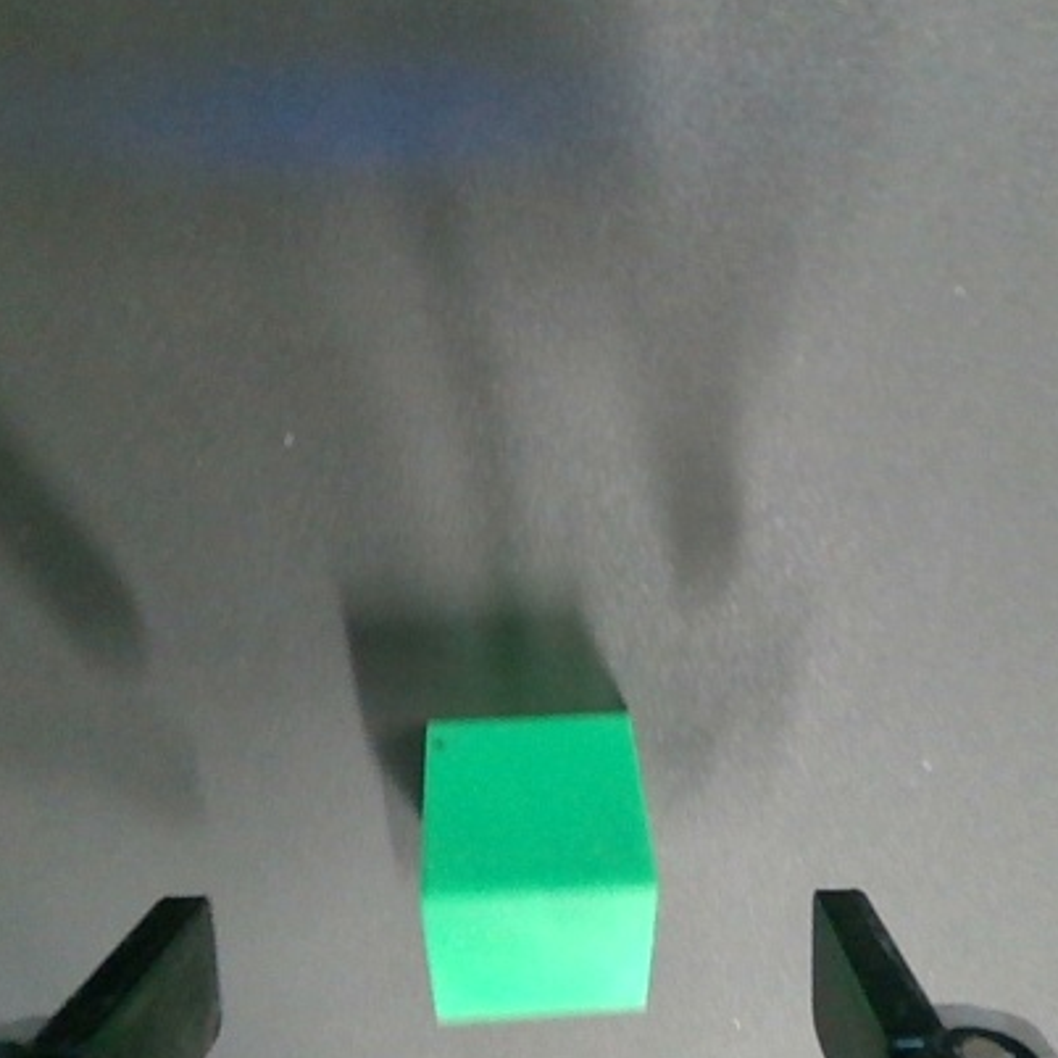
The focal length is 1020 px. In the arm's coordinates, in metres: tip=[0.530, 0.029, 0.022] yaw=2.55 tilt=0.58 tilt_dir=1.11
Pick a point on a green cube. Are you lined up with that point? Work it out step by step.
Green cube: at (535, 861)
Where the gripper would land: (517, 960)
Error right in the image ≈ 0.004 m
Error up in the image ≈ 0.023 m
Image right, in the arm's axes = (cos(yaw), sin(yaw)) = (cos(2.55), sin(2.55)) = (-0.830, 0.558)
Image up, in the arm's axes = (-sin(yaw), cos(yaw)) = (-0.558, -0.830)
Move = error right × image right + error up × image up = 0.004 × (-0.830, 0.558) + 0.023 × (-0.558, -0.830) = (-0.016, -0.017) m
Target = tip + move = (0.530, 0.029) + (-0.016, -0.017) = (0.514, 0.012) m
Length of the move = √((-0.016)² + (-0.017)²) = 0.023 m
Lined up (within 0.02 m)? 0.023 ≥ 0.02, so no
